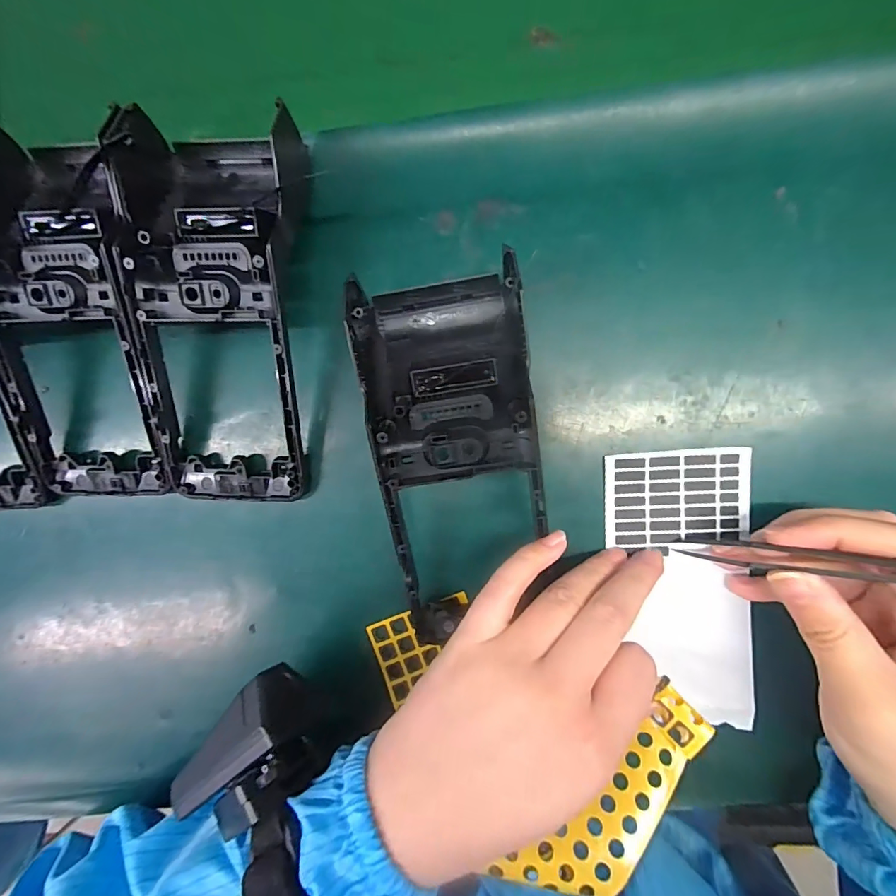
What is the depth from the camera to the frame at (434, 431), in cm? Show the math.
Edges: (354, 278), (429, 643)
Physical size across the line of sight ≈ 17.7 cm
Size in the image = √((429 - 354)² + (643 - 278)²) = 373 px
Focal length ≈ 440 px
Distance = focal length · physical size / size in the image = 440 · 17.7 / 373 = 20.9 cm
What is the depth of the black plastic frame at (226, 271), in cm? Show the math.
Edges: (279, 100), (279, 500)
Physical size across the line of sight ≈ 19.4 cm
Size in the image = 500 - 100 = 400 px
Distance = focal length · physical size / size in the image = 440 · 19.4 / 400 = 21.3 cm
